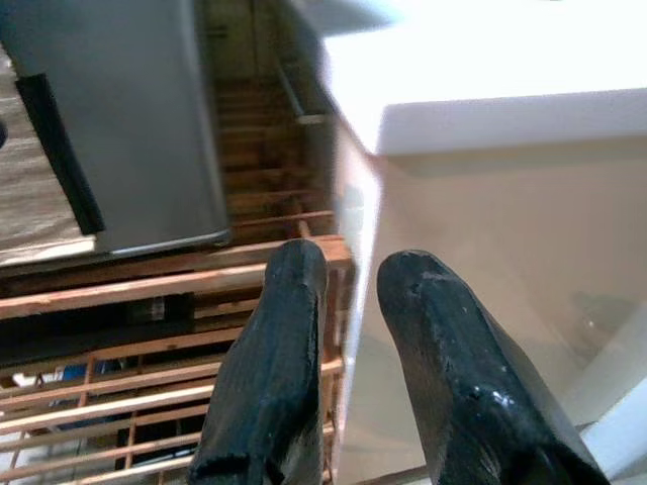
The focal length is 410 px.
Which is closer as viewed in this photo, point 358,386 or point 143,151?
point 143,151

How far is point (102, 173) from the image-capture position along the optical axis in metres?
0.264

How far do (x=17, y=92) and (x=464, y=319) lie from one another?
0.265m

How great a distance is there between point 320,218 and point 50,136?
219 millimetres

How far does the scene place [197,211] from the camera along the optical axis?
0.998 feet

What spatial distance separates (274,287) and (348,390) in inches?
15.96

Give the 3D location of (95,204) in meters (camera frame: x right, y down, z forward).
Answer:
(-0.154, -0.022, 0.275)

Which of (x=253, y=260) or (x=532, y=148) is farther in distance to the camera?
(x=253, y=260)

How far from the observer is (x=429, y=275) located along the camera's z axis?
79 mm

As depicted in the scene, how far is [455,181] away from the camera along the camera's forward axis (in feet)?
0.829

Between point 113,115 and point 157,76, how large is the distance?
36 mm

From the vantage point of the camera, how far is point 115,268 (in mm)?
310

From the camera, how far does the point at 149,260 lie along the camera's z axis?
316 mm

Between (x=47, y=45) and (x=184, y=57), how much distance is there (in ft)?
0.226

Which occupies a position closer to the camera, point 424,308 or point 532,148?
point 424,308

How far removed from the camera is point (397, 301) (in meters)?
0.085

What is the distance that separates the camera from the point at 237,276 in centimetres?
32.3

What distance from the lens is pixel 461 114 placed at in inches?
8.40

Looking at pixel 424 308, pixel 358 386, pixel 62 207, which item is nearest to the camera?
pixel 424 308

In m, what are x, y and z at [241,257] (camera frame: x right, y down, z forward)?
(-0.067, 0.016, 0.333)

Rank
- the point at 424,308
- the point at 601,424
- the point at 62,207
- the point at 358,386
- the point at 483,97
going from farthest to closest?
the point at 601,424, the point at 358,386, the point at 62,207, the point at 483,97, the point at 424,308

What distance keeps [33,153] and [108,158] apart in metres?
0.040

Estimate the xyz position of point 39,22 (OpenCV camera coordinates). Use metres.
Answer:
(-0.146, -0.110, 0.210)
